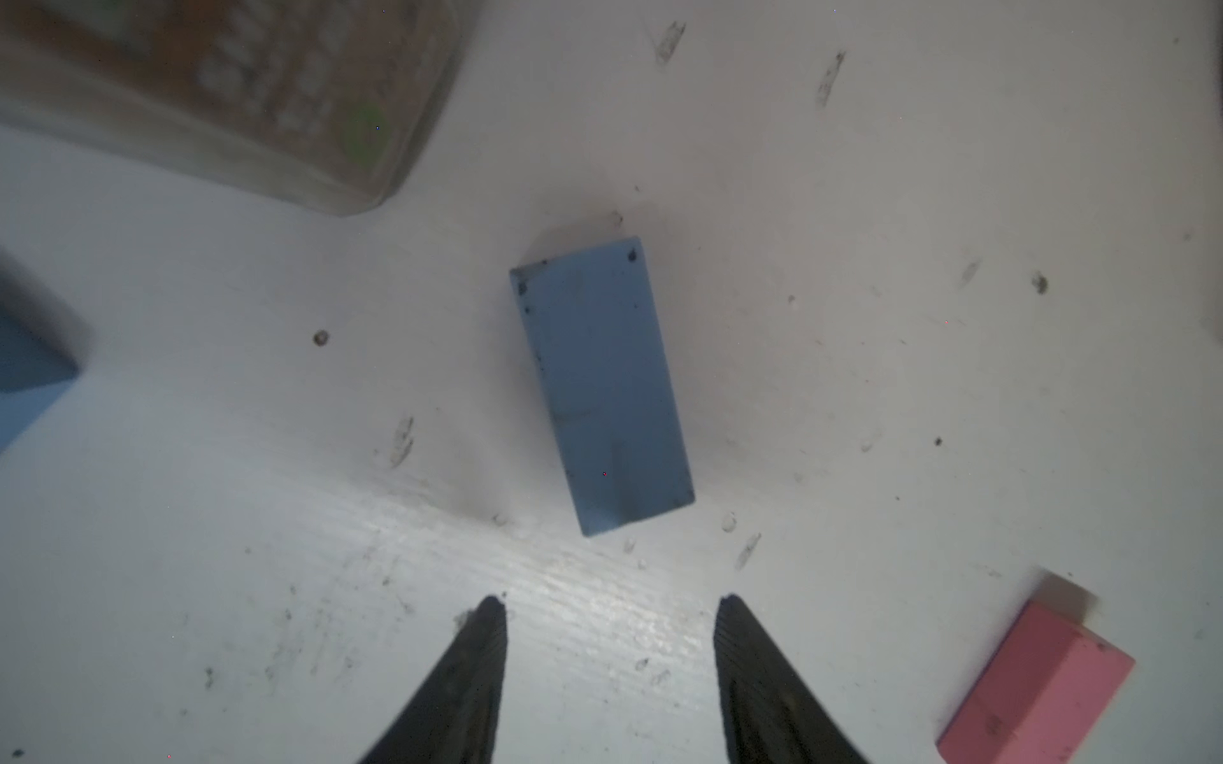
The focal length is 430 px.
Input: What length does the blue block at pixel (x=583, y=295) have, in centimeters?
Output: 6cm.
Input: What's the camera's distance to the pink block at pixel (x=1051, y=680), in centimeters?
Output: 13cm.
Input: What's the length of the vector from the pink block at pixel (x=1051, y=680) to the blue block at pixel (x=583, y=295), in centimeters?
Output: 18cm.
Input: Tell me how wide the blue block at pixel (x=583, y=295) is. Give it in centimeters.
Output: 3cm.
